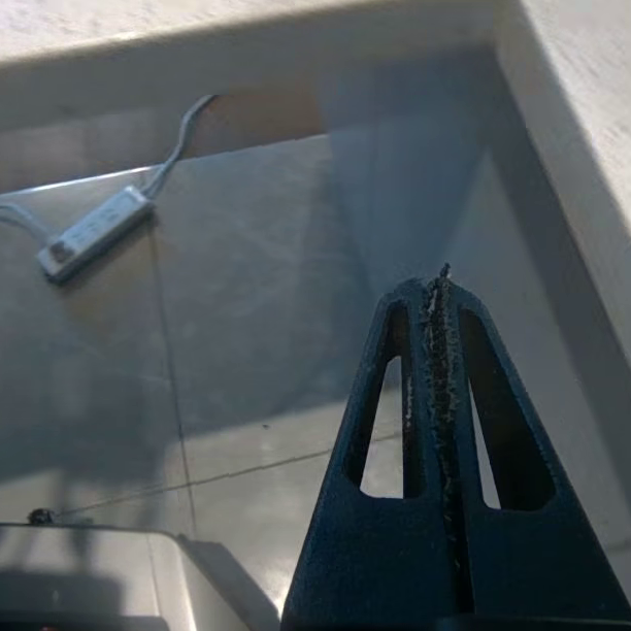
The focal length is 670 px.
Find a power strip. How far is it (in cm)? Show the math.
Location: (101, 227)
Endpoints: (44, 271), (145, 195)
Size in pixels = sqrt((145 - 44)^2 + (271 - 195)^2) = 126 px
Real size: about 20.2 cm
Depth = focal length * real size / size in pixels = 670 * 20.2 / 126 = 107.4 cm
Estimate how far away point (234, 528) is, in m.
0.965
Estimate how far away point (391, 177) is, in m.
0.706
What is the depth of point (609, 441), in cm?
33.7
